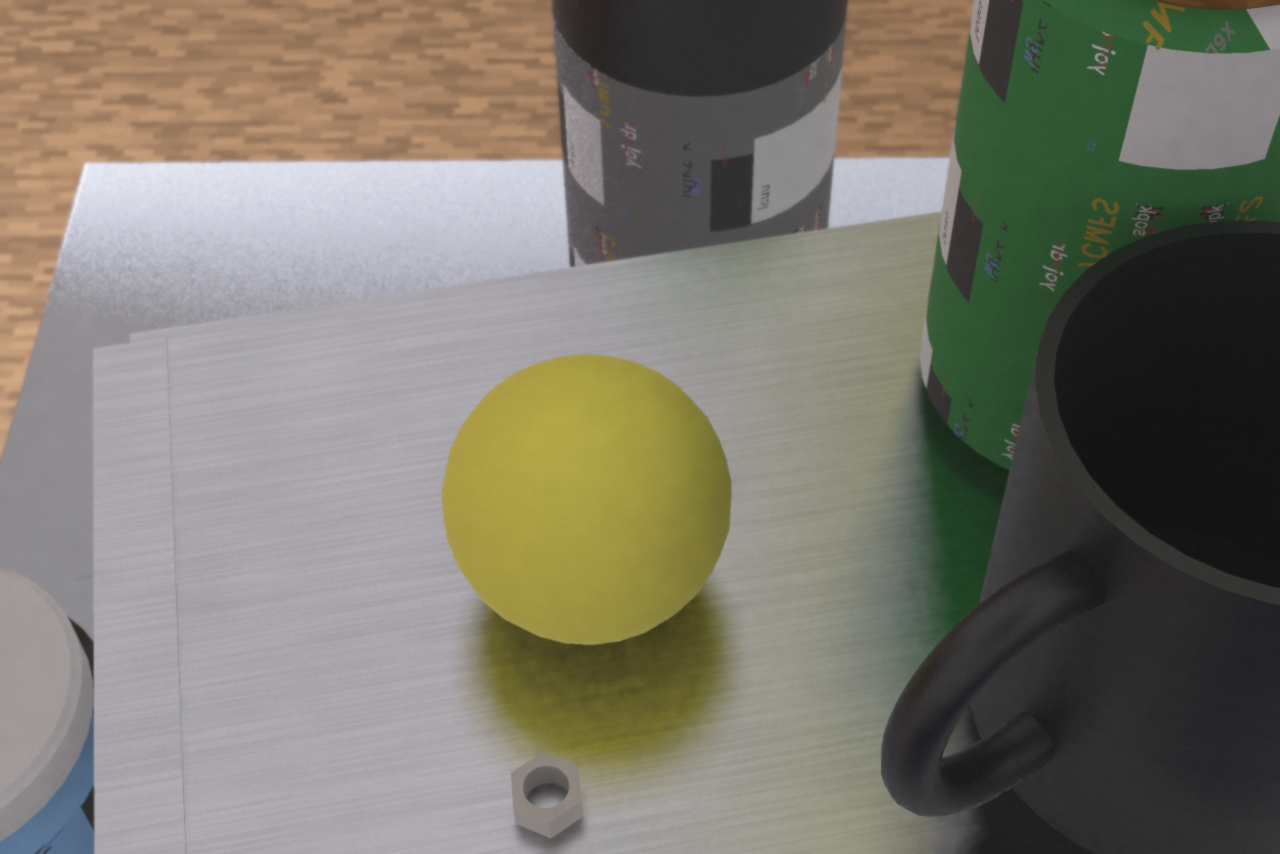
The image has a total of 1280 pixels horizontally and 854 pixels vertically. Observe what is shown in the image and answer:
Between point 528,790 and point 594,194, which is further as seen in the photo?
point 594,194

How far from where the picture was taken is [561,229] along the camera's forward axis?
702mm

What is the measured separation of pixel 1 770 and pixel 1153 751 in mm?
249

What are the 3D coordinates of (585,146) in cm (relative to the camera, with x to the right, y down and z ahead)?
(-1.7, -8.5, 55.3)

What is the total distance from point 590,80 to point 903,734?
11.36 inches

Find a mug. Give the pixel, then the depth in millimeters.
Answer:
(1150, 621), 283 millimeters

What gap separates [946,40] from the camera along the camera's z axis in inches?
70.76

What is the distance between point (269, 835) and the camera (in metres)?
0.345

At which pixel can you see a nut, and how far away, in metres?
(537, 776), 0.348 metres

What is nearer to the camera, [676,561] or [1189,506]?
[676,561]

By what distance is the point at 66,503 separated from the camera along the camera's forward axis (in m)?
0.624

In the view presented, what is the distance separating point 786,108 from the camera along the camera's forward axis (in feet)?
1.735

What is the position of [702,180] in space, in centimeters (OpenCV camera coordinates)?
(1.9, -7.3, 54.1)

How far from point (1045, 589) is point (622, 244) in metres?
0.310

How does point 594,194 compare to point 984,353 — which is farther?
point 594,194

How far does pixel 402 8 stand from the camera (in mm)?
1844

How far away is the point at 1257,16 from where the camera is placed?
0.293 m

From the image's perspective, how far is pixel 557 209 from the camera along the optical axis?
2.325 ft

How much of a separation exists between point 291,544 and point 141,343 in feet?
0.232
